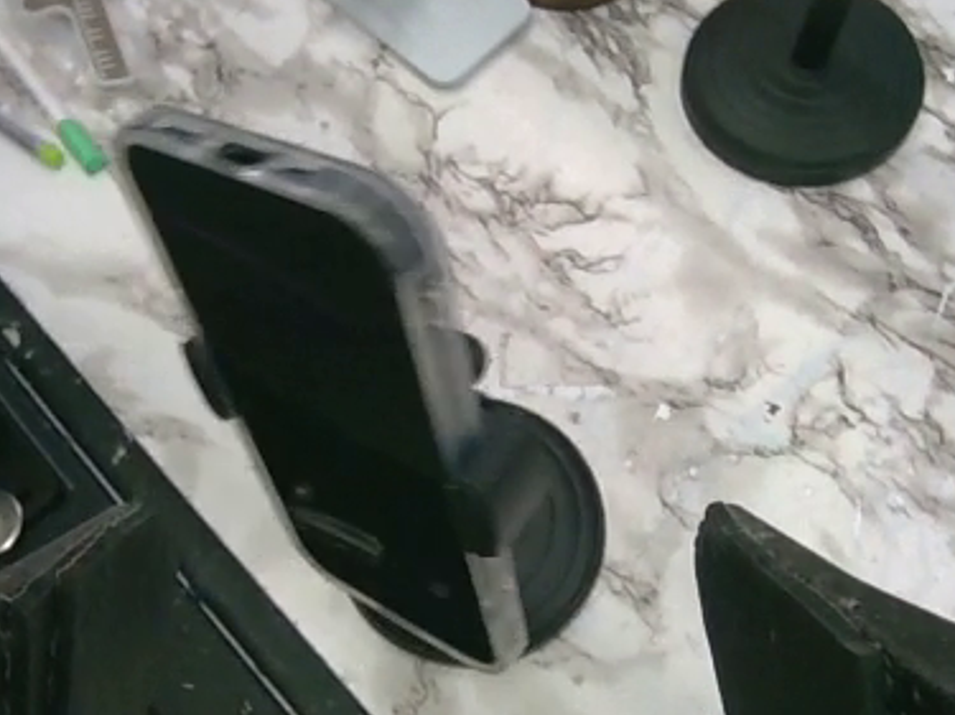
To bring the black stand at x=800, y=87 to the phone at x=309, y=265, is the motion to the right or to the left in the image?
Answer: left
To bring the black stand at x=800, y=87 over to the phone, does the robot need to move it down or up in the image?
Answer: down
In camera depth, does carrying the black stand at x=800, y=87 to the phone take it farther from the lens or closer to the lens?
Answer: closer
